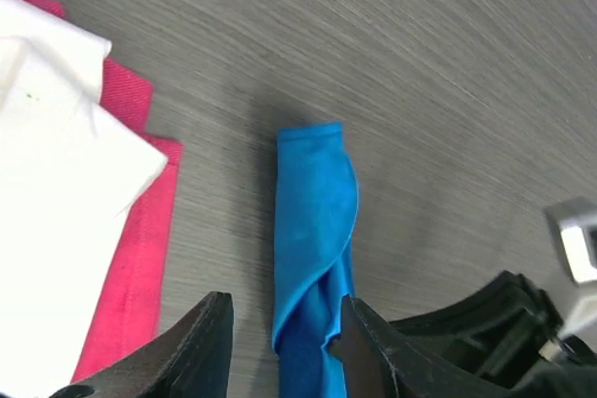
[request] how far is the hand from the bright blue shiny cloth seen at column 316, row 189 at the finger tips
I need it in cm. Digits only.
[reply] 13.2
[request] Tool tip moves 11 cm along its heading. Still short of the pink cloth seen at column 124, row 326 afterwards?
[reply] Nope.
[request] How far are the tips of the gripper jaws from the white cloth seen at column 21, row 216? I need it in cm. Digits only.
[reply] 13.4
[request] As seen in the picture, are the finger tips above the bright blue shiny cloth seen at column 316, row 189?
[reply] Nope.
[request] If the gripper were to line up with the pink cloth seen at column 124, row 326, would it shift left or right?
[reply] left
